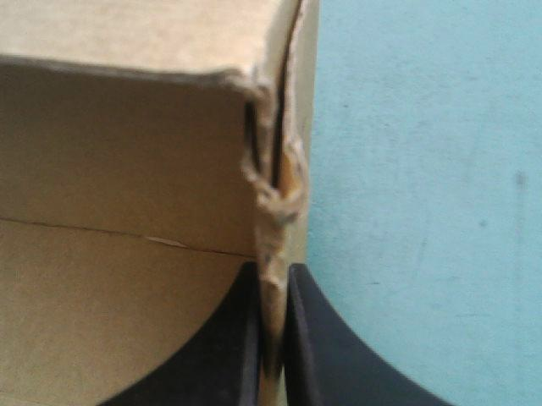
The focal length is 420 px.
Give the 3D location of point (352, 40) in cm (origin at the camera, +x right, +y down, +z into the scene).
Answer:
(6.0, -10.4, 30.4)

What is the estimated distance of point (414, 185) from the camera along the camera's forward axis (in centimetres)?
26.5

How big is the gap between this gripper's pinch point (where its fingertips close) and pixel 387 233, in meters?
0.151

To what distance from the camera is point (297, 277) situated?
0.108 metres

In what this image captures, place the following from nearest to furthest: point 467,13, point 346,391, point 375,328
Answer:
point 346,391 → point 375,328 → point 467,13

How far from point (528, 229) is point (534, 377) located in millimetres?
81

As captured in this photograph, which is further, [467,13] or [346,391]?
[467,13]

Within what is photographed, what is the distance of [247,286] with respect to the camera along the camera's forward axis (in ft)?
0.335

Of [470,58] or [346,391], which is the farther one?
[470,58]

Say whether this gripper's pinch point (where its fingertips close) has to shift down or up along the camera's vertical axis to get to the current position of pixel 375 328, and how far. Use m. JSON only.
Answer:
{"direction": "down", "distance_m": 0.051}

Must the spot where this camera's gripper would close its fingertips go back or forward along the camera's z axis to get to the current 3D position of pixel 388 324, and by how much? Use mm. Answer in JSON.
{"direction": "forward", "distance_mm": 117}

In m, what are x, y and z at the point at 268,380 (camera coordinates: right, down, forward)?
(0.000, 0.046, 0.098)

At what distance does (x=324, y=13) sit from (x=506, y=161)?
0.163 metres

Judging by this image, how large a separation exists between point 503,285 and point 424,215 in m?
0.057

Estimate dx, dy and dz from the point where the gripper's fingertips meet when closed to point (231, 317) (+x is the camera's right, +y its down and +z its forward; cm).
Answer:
(-0.9, -0.4, -3.4)

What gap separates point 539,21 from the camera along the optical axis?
293mm

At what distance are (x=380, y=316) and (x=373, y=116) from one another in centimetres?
12.9

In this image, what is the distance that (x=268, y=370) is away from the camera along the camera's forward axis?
0.321ft

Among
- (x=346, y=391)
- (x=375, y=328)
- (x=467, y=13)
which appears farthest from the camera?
(x=467, y=13)

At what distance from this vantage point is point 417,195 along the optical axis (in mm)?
263

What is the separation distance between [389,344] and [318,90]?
6.66 inches

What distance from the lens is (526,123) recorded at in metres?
0.271

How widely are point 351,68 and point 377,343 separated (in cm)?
18.2

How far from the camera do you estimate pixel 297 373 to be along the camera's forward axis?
0.079m

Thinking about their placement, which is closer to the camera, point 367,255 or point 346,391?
point 346,391

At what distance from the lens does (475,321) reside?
23.6 centimetres

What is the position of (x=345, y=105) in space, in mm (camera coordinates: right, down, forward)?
(52, -54, 288)
